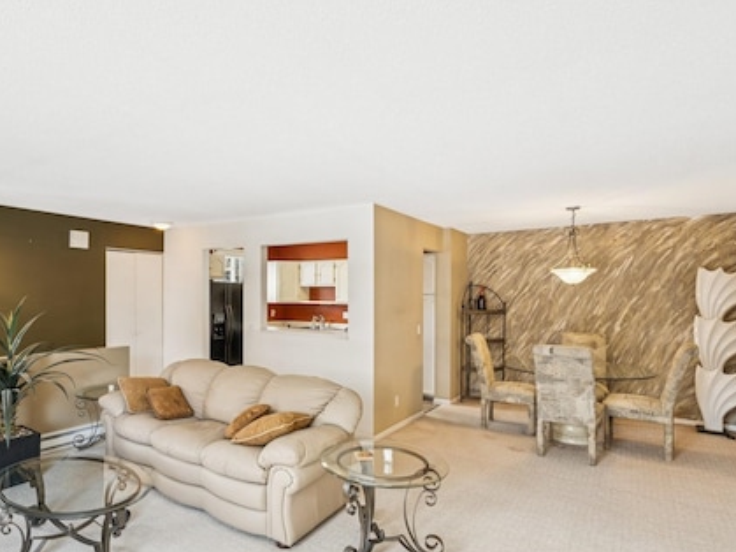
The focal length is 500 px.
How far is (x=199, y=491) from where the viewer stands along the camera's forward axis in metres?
3.28

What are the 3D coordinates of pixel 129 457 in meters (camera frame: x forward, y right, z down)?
(3.83, -1.96, 1.49)

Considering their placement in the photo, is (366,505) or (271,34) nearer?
(271,34)

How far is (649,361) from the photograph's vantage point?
6562mm

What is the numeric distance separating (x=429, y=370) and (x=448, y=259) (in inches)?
60.7

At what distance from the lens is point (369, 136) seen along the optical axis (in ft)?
9.72

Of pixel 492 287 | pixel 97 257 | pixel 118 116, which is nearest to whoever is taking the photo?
pixel 118 116

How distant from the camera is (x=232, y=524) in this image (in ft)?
10.1

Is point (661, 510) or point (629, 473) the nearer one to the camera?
point (661, 510)

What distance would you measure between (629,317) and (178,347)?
5.69 m

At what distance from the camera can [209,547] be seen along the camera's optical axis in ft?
9.42

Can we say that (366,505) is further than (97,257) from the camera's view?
No

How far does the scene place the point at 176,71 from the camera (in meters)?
1.96

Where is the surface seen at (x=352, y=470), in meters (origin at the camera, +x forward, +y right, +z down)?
(2.80, -0.10, 1.09)

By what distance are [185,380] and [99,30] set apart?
3.26m

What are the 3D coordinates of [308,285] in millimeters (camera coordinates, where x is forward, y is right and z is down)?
(8258, -1030, 166)

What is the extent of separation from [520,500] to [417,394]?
234 centimetres

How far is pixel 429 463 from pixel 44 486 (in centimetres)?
230

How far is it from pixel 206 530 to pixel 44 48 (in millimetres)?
2834

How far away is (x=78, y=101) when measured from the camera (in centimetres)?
220

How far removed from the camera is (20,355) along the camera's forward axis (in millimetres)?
3620

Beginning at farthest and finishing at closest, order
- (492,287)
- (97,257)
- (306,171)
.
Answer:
1. (492,287)
2. (97,257)
3. (306,171)

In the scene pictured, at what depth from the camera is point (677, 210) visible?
5.91 meters
